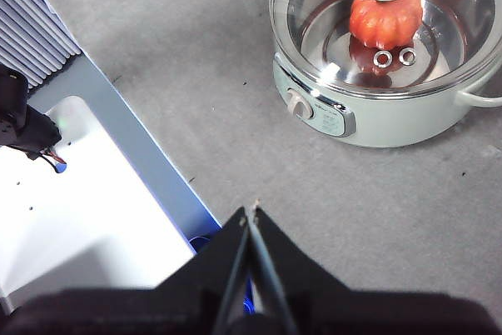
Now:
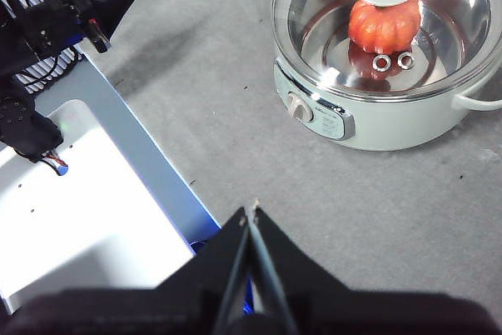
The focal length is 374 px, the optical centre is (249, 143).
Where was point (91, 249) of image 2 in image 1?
[90, 248]
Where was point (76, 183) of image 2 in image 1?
[75, 181]
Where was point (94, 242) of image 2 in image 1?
[92, 240]
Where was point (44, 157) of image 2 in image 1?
[42, 154]
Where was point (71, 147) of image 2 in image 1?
[69, 144]
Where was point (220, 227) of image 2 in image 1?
[220, 225]
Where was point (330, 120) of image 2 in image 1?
[330, 117]
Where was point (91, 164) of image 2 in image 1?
[89, 161]
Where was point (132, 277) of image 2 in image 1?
[132, 276]
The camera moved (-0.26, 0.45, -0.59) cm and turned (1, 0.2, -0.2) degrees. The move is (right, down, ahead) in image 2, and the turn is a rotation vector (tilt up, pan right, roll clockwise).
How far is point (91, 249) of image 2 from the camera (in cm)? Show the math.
Match in image 1: (90, 248)
Lens distortion: small
With the camera's turn undone = (90, 248) rotated by (-1, -0.2, 0.2) degrees = (87, 255)
Disparity in y = 255 - 249 = 6 px, too small to triangulate
Depth ≈ 50.4 cm
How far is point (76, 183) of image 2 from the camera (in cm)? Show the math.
Match in image 1: (75, 181)
Lens distortion: small
With the camera's turn undone = (75, 181) rotated by (-1, -0.2, 0.2) degrees = (73, 187)
Disparity in y = 187 - 183 = 4 px, too small to triangulate
Depth ≈ 55.0 cm
